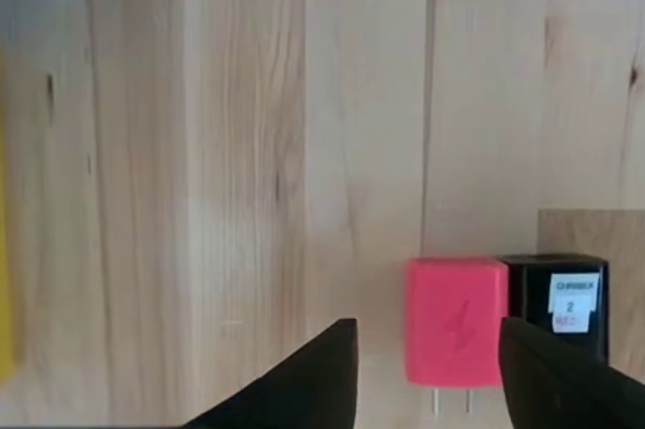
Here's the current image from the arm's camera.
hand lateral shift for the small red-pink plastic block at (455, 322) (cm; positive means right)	+1
